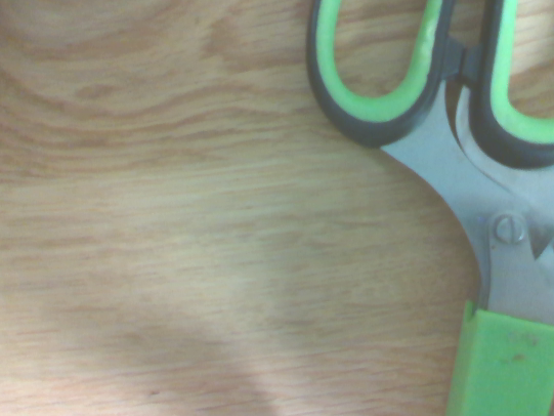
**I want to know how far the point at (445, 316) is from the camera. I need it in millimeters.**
Close to 156 mm.

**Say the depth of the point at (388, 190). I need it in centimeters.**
Looks like 15.7 cm.

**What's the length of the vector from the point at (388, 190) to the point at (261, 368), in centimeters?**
Roughly 5.6 cm in a straight line.

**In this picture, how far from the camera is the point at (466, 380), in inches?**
Depth: 5.5 in.

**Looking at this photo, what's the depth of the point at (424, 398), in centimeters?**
Somewhere near 15.7 cm.

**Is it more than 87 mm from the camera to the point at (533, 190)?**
yes

